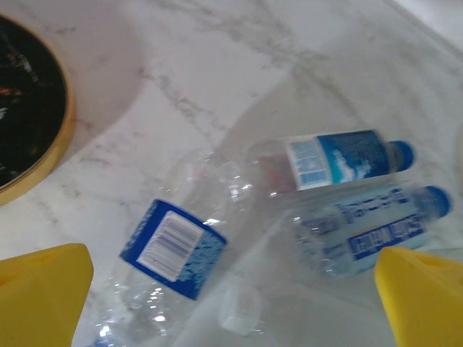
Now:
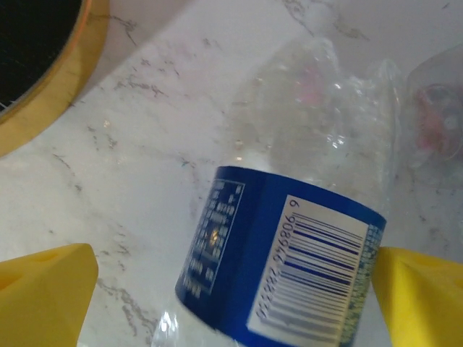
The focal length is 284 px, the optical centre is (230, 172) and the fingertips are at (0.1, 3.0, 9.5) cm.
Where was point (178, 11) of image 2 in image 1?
[119, 116]
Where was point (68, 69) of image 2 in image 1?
[53, 153]
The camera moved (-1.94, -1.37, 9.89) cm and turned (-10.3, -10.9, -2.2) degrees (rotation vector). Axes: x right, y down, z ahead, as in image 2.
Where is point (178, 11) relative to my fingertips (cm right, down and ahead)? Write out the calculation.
Match in image 1: (119, 116)
Lens distortion: small
With the camera's turn undone = (119, 116) rotated by (10.3, 10.9, 2.2) degrees = (177, 62)
Disparity in y = 62 - 11 = 51 px
Pixels from centre = 62 - 172 = -110 px
Depth = (focal length * move down - pixels from centre * move ahead) / disparity = (284 * (-1.37) - (-110) * 9.89) / 51 = (-389.08 - (-1087.9)) / 51 = 698.82 / 51 = 13.7 cm
Right of the camera = (x - centre x) * depth / focal length = (178 - 230) * 13.7 / 284 = -2.5 cm
Down from the camera = (y - centre y) * depth / focal length = (11 - 172) * 13.7 / 284 = -7.8 cm
From the fingertips = (right, down, depth) - fingertips = (-2.5, -7.8, 13.7) - (0.1, 3.0, 9.5) = (-2.6, -10.8, 4.2) cm
If I closed now, would that point be between the fingertips? no
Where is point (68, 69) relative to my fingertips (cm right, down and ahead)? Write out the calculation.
Match in image 1: (53, 153)
Lens distortion: small
With the camera's turn undone = (53, 153) rotated by (10.3, 10.9, 2.2) degrees = (119, 99)
Disparity in x = 119 - 68 = 51 px
Pixels from centre = 119 - 230 = -111 px
Depth = (focal length * move right - pixels from centre * move ahead) / disparity = (284 * (-1.94) - (-111) * 9.89) / 51 = (-550.96 - (-1097.79)) / 51 = 546.83 / 51 = 10.7 cm
Right of the camera = (x - centre x) * depth / focal length = (68 - 230) * 10.7 / 284 = -6.1 cm
Down from the camera = (y - centre y) * depth / focal length = (69 - 172) * 10.7 / 284 = -3.9 cm
From the fingertips = (right, down, depth) - fingertips = (-6.1, -3.9, 10.7) - (0.1, 3.0, 9.5) = (-6.2, -6.9, 1.2) cm
If I closed now, would that point be between the fingertips? no
